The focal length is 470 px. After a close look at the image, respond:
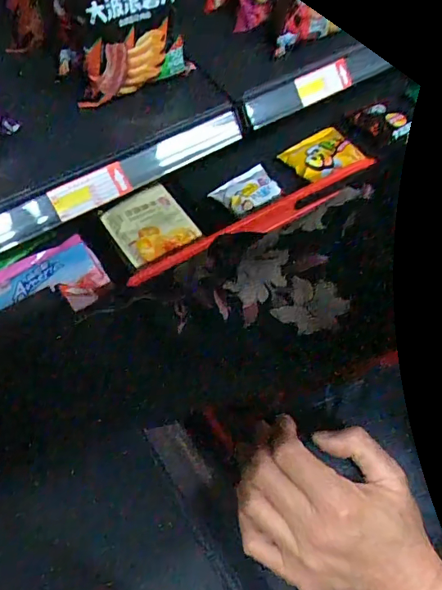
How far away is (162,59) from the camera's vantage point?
0.598 metres

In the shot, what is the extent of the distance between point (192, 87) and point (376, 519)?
23.93 inches

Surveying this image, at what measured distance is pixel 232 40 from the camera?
2.252 feet

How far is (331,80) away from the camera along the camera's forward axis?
2.227ft

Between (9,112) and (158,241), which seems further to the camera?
(158,241)

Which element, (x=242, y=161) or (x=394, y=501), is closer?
(x=394, y=501)

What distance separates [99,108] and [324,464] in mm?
511

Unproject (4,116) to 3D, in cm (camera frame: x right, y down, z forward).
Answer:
(-25.8, -21.2, 55.9)

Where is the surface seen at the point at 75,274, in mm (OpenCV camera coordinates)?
(-242, -33, 783)

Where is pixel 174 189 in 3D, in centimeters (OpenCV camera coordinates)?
(-8.5, -19.3, 85.9)

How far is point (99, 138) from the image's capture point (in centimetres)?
65.6

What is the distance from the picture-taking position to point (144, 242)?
0.799 m

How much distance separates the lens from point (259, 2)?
25.86 inches

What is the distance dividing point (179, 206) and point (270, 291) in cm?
60.5

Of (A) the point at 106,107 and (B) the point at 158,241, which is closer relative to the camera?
(A) the point at 106,107

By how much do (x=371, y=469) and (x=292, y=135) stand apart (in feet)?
2.558

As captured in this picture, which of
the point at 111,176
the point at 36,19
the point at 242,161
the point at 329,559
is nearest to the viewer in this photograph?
the point at 329,559

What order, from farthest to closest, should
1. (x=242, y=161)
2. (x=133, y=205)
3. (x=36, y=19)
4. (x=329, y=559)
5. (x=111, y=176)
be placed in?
(x=242, y=161), (x=133, y=205), (x=36, y=19), (x=111, y=176), (x=329, y=559)

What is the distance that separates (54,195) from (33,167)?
140mm

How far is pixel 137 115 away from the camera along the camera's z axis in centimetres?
65.4

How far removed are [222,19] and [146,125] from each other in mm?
186

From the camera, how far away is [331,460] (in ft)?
1.026

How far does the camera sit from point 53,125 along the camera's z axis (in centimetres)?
60.2
